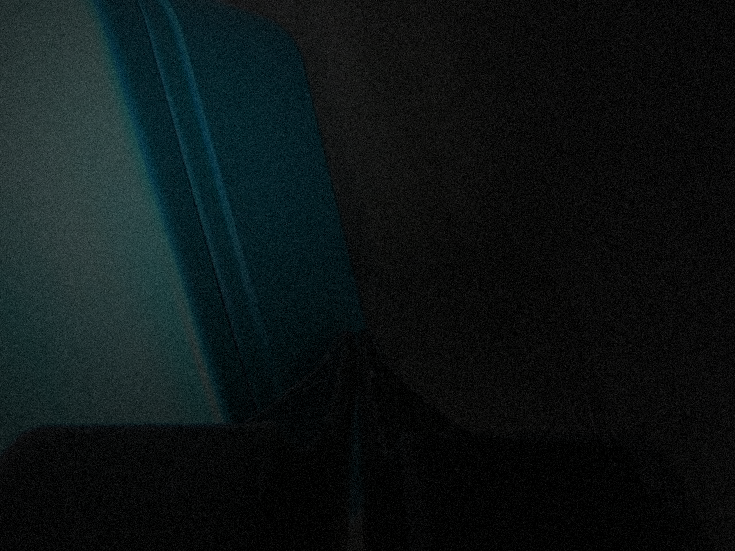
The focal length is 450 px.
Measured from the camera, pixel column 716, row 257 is 0.113 m away.
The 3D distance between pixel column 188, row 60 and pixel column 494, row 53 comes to 0.081 m.
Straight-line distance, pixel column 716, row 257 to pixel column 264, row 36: 0.139 m.
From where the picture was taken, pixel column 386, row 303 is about 0.162 m away.
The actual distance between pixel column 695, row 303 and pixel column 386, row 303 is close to 0.091 m.
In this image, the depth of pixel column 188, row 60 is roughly 0.108 m.
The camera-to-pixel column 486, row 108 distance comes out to 0.129 m.
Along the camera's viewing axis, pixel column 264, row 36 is 0.135 m out.
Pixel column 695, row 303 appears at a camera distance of 0.118 m.
